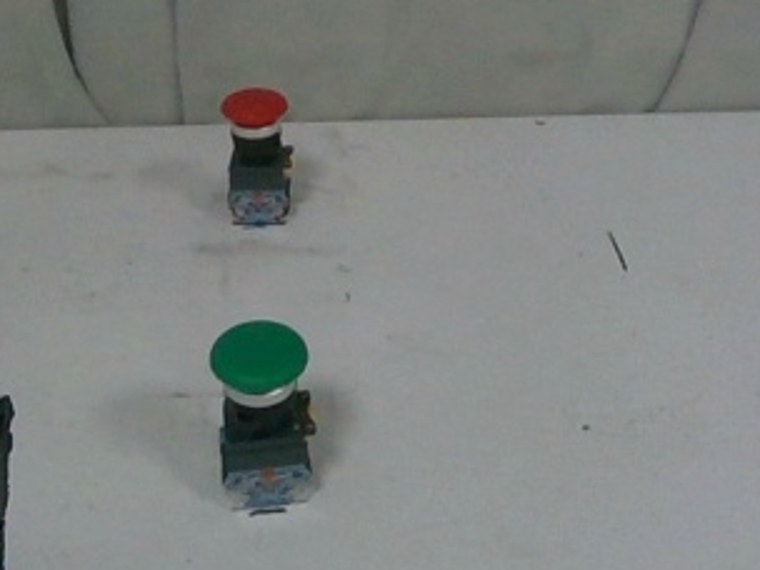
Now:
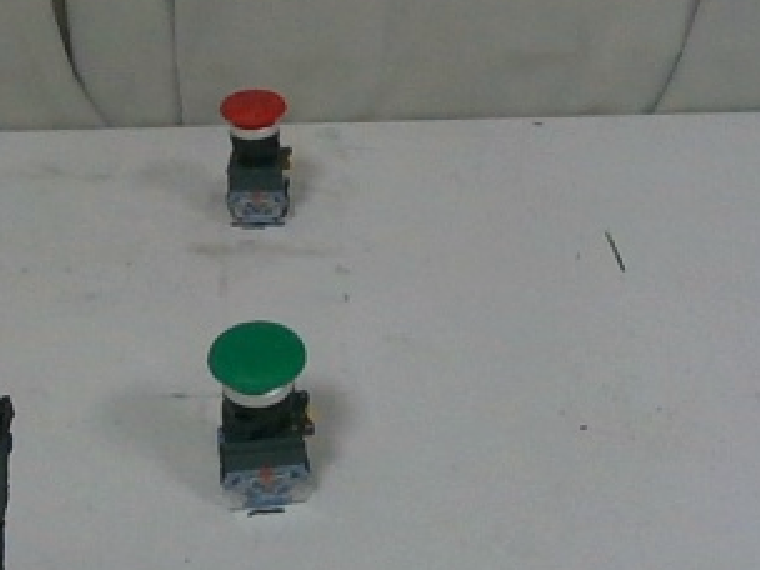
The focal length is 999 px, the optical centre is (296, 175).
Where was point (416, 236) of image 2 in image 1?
[417, 235]
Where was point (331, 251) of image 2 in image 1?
[332, 250]
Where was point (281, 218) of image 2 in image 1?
[282, 217]
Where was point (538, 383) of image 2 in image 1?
[540, 383]
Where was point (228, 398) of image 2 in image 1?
[230, 398]
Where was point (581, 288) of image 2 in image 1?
[582, 288]
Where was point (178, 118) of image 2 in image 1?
[179, 117]
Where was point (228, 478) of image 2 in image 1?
[230, 478]
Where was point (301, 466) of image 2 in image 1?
[302, 466]
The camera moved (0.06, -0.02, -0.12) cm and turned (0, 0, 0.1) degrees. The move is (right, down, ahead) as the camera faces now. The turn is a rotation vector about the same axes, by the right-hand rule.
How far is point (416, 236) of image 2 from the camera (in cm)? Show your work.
Same point in image 1: (417, 235)
Lens distortion: small
Corrected for the turn = (417, 235) rotated by (0, 0, -0.1) degrees = (417, 235)
Shift in x = 417 - 416 = 1 px, too small to triangulate
Depth: about 58.3 cm
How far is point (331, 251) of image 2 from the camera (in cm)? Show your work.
Same point in image 1: (332, 250)
Lens distortion: small
Corrected for the turn = (332, 250) rotated by (0, 0, -0.1) degrees = (332, 250)
Shift in x = 332 - 331 = 1 px, too small to triangulate
Depth: about 57.2 cm
